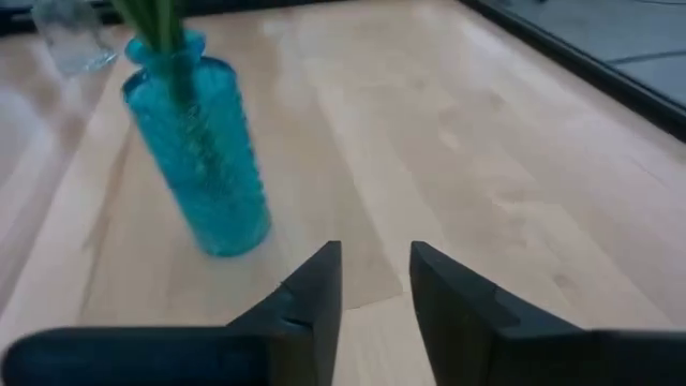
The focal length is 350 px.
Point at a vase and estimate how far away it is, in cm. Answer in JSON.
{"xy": [182, 92], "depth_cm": 16.2}
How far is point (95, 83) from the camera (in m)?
0.404
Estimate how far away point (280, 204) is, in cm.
26.5
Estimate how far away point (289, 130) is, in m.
0.333
